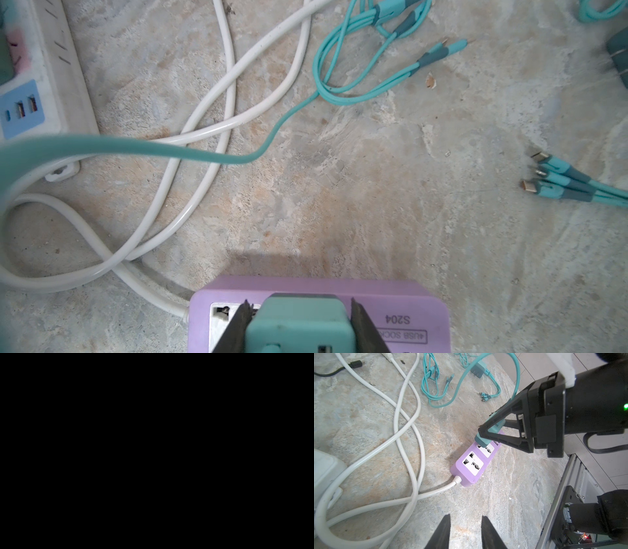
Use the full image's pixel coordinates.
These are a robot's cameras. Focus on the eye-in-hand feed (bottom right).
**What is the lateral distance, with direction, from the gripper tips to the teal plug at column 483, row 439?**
It's 3.3 centimeters right.

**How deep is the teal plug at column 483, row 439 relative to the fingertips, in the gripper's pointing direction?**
Something like 11.8 centimeters.

